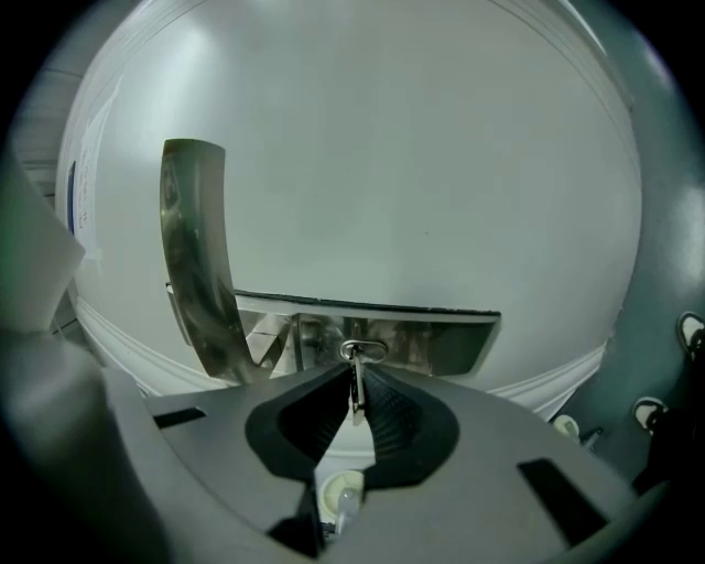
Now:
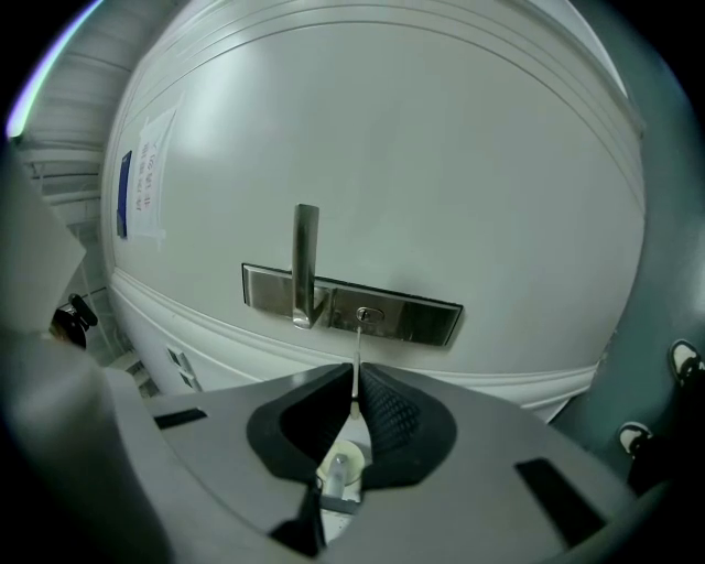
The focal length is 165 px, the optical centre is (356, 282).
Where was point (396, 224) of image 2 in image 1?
[393, 185]
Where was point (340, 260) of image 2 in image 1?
[299, 263]
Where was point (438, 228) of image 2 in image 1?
[466, 192]
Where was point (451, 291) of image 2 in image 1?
[485, 293]
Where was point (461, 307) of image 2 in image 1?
[498, 316]
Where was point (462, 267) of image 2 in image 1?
[500, 254]
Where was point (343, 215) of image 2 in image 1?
[294, 179]
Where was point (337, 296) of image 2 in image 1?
[302, 328]
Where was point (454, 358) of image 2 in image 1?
[481, 378]
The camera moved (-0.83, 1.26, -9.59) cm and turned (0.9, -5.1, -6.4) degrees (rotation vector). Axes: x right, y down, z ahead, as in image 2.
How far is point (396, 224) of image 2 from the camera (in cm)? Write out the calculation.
Same point in image 1: (393, 185)
Lens distortion: too large to triangulate
Estimated depth ~ 19.2 cm
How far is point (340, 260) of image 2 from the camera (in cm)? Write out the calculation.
Same point in image 1: (299, 263)
Lens distortion: small
Without the rotation = (299, 263) rotated by (-0.9, 5.1, 6.4) degrees = (317, 261)
Disparity in x = 317 - 340 = -23 px
Pixels from centre = 317 - 356 = -39 px
Depth = (focal length * move right - pixels from centre * move ahead) / disparity = (165 * (-0.83) - (-39) * (-9.59)) / (-23) = (-136.95 - 374.01) / (-23) = -510.96 / (-23) = 22.2 cm
